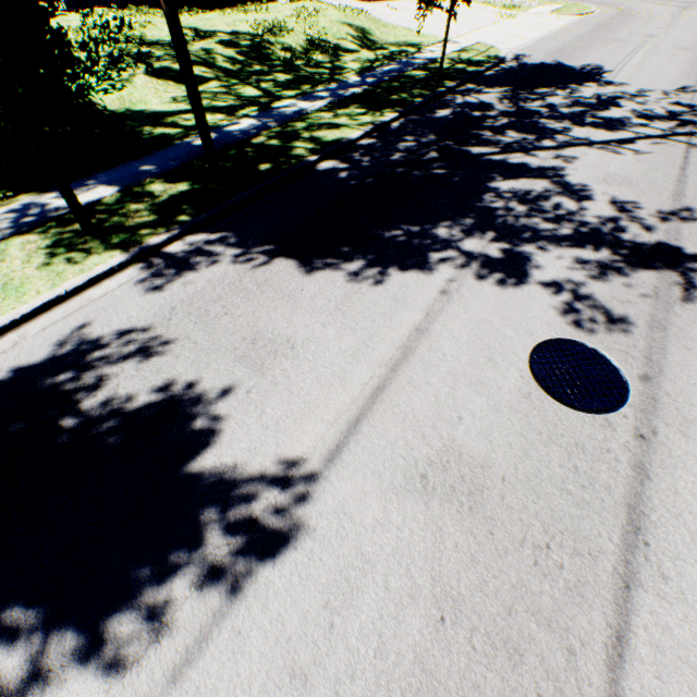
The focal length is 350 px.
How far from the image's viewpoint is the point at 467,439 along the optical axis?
12.3 feet

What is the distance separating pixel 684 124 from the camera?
32.0 ft

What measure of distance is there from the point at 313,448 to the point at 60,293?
14.5ft

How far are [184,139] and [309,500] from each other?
921cm

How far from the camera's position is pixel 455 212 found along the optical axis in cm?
670

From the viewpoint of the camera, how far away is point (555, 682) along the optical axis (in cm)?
256

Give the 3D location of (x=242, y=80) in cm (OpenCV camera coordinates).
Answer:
(-360, -911, 1182)

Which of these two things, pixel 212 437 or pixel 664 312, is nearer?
pixel 212 437

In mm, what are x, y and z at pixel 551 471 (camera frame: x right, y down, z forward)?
(2060, 1243, 3535)

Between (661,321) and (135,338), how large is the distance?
722 centimetres

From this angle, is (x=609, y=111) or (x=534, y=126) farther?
(x=609, y=111)

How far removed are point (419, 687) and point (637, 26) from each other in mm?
30661

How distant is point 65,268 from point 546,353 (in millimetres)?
7088

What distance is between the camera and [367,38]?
15.8 metres

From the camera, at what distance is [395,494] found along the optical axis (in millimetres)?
3379

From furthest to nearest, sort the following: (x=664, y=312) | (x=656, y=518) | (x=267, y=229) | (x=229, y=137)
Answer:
1. (x=229, y=137)
2. (x=267, y=229)
3. (x=664, y=312)
4. (x=656, y=518)

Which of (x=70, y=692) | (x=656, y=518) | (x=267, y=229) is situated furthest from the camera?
(x=267, y=229)

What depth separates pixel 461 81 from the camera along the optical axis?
473 inches

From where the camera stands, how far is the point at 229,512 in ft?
10.7

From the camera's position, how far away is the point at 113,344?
456 cm

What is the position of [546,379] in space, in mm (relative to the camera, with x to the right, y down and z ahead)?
(2404, 377, 4238)

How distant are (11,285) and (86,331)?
5.31ft

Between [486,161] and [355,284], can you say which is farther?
[486,161]
